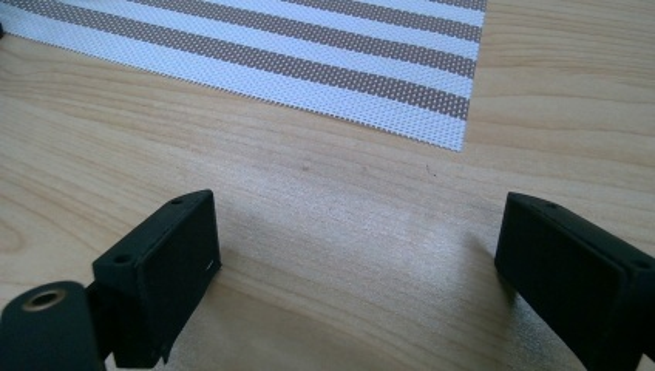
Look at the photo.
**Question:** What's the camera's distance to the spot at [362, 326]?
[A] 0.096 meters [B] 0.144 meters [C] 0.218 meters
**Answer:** A

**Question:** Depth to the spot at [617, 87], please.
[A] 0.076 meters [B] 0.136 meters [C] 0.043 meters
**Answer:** B

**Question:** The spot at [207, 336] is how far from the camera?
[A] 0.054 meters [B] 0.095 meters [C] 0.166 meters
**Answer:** B

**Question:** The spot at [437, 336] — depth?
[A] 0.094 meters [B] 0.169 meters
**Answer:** A

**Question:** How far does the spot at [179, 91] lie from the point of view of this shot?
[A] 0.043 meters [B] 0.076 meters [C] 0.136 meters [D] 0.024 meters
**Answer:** C

